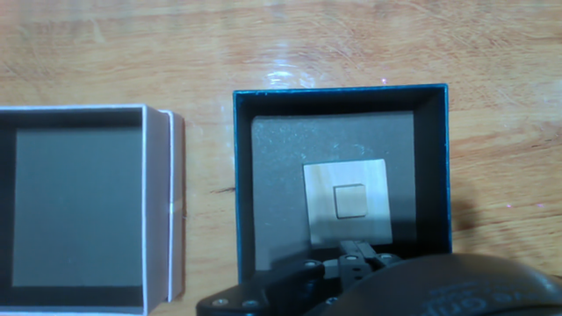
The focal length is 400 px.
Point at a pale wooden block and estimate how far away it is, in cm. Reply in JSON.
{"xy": [330, 176], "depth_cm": 28.0}
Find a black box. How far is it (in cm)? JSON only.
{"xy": [301, 127], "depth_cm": 34.4}
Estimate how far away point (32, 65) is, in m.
0.357
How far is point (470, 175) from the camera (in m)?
0.347
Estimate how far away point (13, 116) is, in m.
0.306
